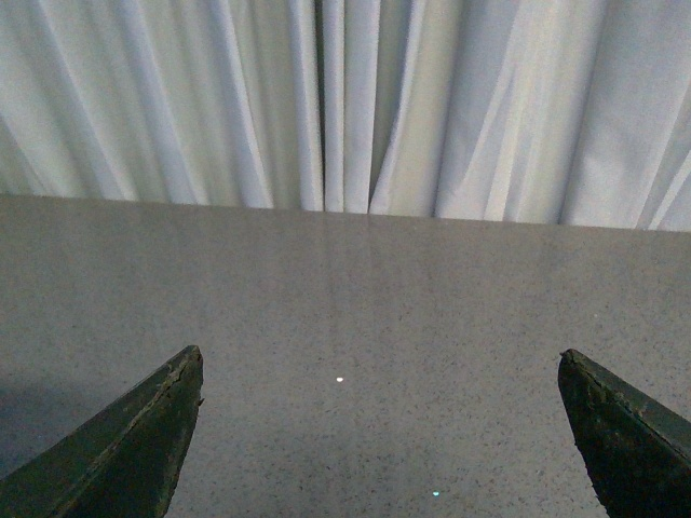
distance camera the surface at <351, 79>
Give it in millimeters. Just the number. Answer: 565
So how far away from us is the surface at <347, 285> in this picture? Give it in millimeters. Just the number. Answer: 533
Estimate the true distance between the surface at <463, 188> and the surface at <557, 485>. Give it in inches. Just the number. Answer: 16.5
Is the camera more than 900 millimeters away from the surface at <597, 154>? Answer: no
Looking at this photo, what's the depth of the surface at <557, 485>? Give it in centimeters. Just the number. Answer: 31.2
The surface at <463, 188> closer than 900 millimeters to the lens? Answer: yes
